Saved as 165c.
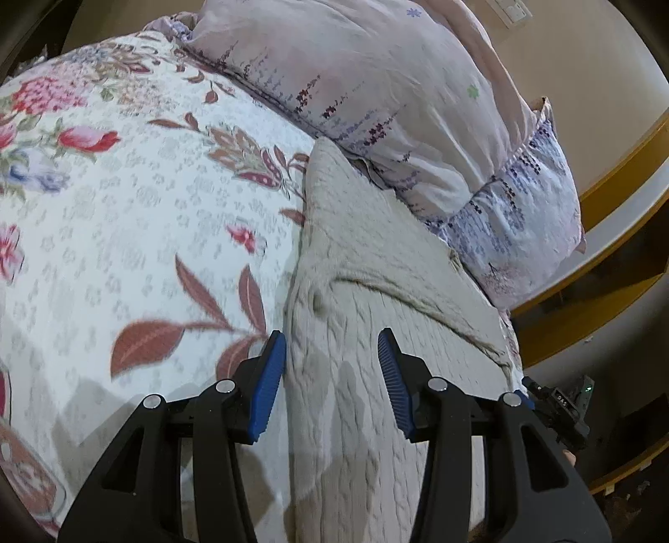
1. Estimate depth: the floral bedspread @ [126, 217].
Roughly 4 inches.
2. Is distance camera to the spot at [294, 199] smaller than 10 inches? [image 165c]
Yes.
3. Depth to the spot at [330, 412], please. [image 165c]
Roughly 4 inches.
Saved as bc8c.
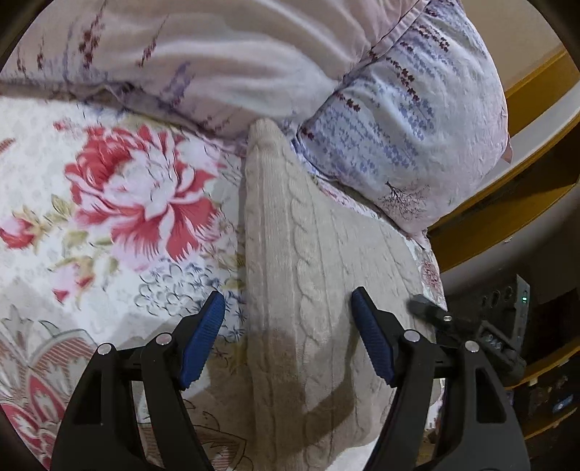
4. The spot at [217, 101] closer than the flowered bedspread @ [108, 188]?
No.
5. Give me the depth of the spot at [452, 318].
Roughly 6 inches.
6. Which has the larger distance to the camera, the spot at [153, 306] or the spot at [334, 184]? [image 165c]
The spot at [334, 184].
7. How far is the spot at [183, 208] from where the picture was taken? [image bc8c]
Roughly 6 inches.
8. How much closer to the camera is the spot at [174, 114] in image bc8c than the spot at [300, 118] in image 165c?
5 inches.
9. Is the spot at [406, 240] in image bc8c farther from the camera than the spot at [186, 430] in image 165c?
Yes.
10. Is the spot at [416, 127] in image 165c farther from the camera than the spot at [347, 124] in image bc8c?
Yes.
